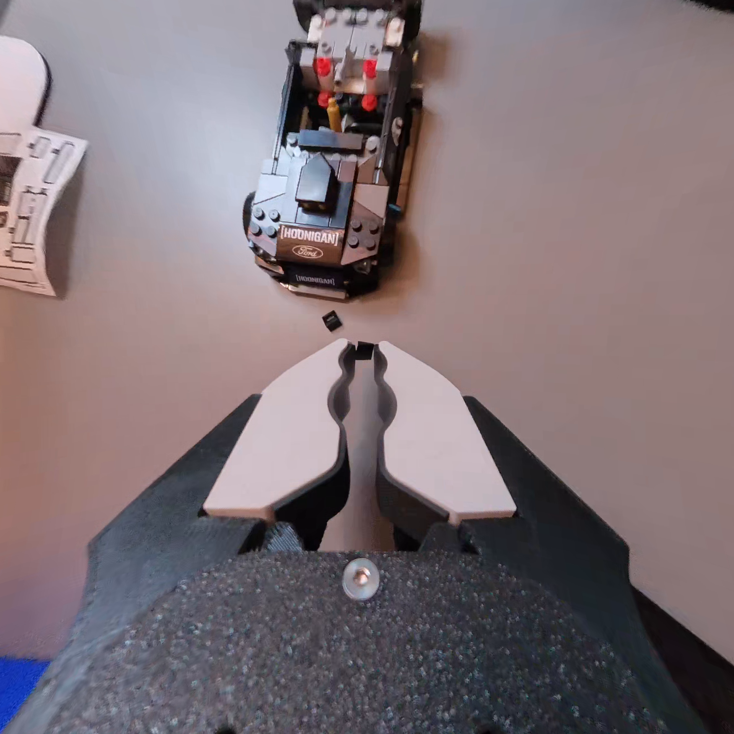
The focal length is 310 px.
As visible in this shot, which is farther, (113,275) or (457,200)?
(113,275)

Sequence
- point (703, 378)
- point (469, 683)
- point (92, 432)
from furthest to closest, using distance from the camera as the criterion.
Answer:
point (92, 432), point (703, 378), point (469, 683)

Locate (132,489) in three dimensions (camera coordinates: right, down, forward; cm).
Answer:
(-13.5, 7.1, 17.7)

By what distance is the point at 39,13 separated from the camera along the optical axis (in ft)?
0.67

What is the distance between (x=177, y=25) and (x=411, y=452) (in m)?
0.29

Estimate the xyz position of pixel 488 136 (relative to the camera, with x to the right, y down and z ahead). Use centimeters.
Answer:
(6.5, -12.4, 16.5)

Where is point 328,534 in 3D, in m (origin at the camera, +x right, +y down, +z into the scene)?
(-0.021, 0.089, 0.163)

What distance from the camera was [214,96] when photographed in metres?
0.19

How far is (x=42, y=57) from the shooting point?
199 mm

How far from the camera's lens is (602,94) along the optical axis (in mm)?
159

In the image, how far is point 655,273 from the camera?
151 millimetres

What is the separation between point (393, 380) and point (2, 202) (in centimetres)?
26.0

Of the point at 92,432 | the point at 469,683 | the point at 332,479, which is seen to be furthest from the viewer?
the point at 92,432

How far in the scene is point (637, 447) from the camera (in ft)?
0.48

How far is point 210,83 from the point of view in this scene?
0.19 metres

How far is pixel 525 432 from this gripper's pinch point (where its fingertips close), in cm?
9.2

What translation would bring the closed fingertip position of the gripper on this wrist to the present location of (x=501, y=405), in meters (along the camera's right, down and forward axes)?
(0.070, 0.029, 0.013)

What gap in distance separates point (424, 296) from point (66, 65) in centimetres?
27.7

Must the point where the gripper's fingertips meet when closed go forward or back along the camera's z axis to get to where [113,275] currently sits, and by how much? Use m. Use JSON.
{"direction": "forward", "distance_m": 0.044}

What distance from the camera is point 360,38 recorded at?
0.496 ft

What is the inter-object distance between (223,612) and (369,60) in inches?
8.32

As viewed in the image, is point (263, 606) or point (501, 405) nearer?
point (263, 606)

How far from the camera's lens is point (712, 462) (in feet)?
0.47

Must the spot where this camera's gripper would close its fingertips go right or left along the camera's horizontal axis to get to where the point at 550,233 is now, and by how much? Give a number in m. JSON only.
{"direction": "right", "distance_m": 0.096}

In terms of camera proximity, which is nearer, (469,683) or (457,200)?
(469,683)

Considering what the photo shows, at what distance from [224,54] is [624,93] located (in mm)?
225

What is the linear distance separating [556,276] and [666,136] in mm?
88
